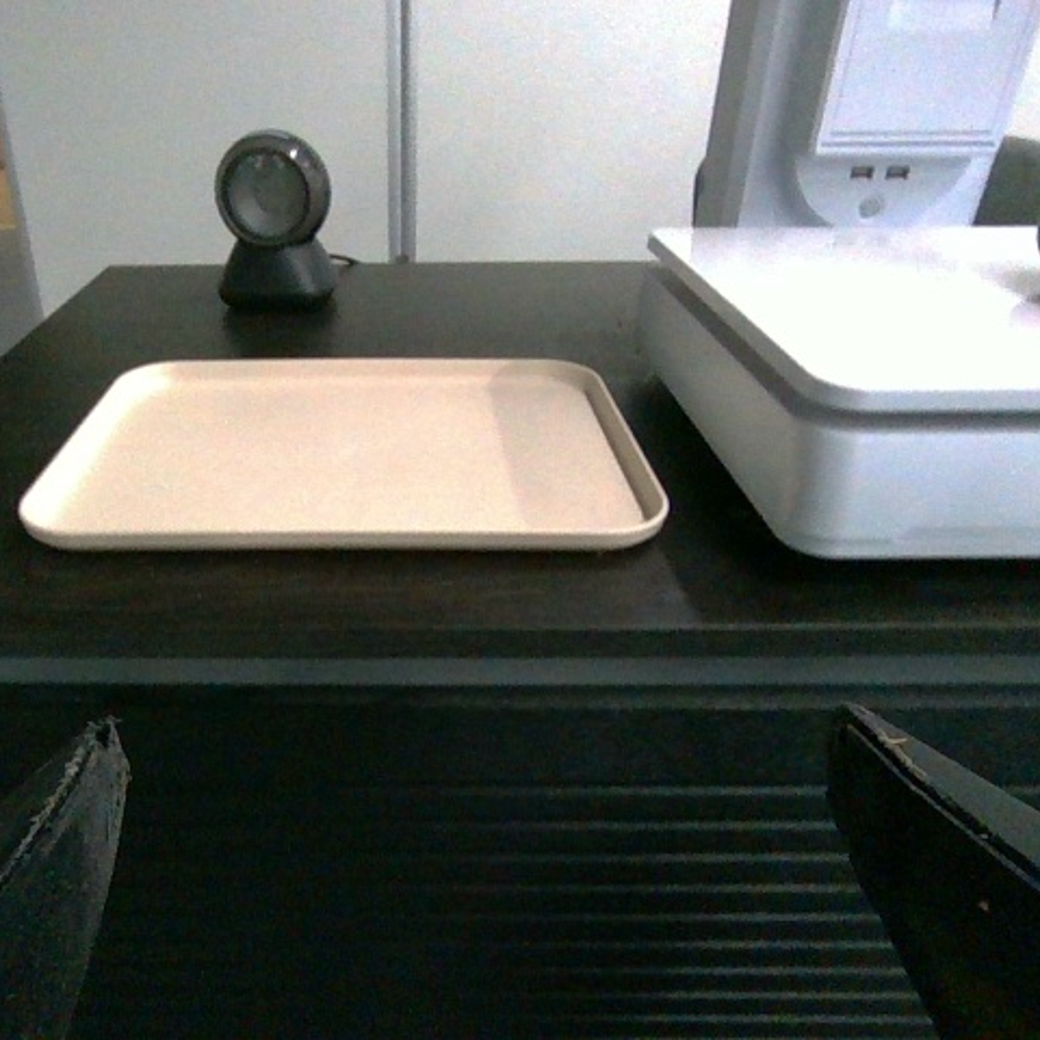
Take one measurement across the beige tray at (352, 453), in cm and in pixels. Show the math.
Physical span ≈ 30.1 cm
Edge pixels: (57, 453), (642, 453)
Apparent span = 642 - 57 = 585 px
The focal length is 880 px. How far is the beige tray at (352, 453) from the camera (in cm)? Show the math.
Distance = focal length · physical span / apparent span = 880 · 30.1 / 585 = 45.3 cm
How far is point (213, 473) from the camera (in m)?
0.461
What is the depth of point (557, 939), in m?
0.416
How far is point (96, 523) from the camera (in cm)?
41.2
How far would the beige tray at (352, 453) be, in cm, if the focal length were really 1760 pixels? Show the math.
Distance = focal length · physical span / apparent span = 1760 · 30.1 / 585 = 90.6 cm
